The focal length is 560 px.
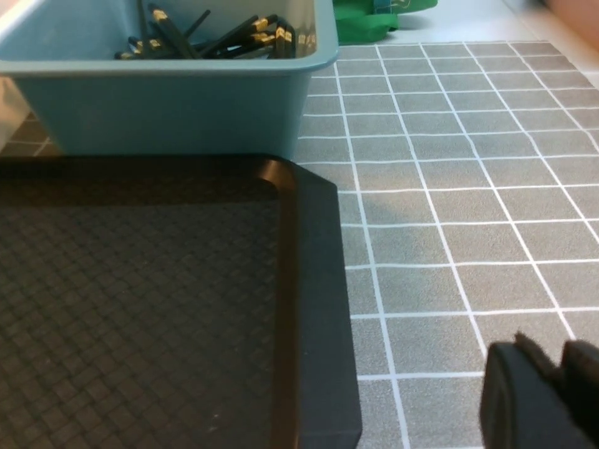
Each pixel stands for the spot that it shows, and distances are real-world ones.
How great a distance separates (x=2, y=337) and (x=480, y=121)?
40.4 cm

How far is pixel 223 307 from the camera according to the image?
0.326m

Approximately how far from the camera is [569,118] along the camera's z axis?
0.505 m

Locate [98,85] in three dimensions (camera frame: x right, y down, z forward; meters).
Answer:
(-0.131, -0.091, 0.382)

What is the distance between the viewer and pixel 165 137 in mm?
422

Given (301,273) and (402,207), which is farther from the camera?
(402,207)

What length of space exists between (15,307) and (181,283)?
9.1 cm

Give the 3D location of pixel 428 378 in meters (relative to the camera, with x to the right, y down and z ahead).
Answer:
(0.066, 0.079, 0.288)

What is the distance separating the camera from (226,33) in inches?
22.18

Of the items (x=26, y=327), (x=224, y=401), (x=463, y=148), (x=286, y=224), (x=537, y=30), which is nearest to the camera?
(x=224, y=401)

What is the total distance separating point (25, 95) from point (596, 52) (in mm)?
576

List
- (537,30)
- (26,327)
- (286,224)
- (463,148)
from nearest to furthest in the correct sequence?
(26,327) → (286,224) → (463,148) → (537,30)

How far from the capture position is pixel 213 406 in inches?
10.75

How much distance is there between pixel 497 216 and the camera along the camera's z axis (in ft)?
1.289

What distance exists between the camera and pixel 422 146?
18.59 inches

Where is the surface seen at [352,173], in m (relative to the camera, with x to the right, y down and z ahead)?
(0.042, -0.040, 0.442)

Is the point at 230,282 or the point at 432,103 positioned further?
the point at 432,103

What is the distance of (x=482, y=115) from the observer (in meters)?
0.514

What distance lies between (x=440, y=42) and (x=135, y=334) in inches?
20.08

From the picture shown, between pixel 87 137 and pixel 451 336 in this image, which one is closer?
pixel 451 336

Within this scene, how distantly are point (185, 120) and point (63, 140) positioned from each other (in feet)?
0.307

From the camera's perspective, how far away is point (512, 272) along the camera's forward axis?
0.347 m

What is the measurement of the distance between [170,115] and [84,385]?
0.196 metres
